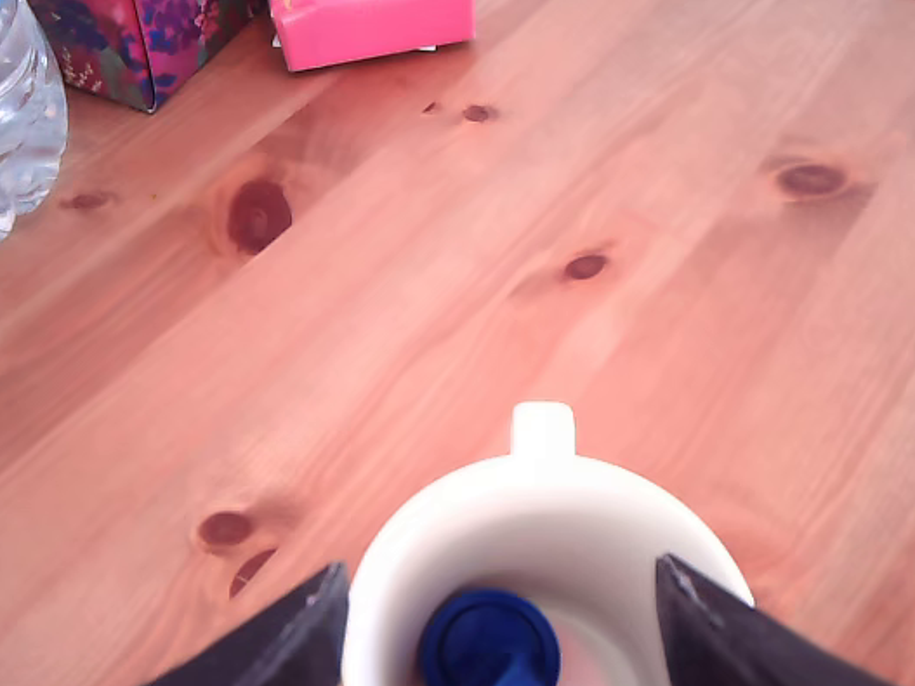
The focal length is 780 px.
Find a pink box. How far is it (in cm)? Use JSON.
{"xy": [332, 25], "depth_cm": 34.4}
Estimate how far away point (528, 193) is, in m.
0.324
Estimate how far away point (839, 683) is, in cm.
8.5
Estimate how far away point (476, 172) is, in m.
0.331
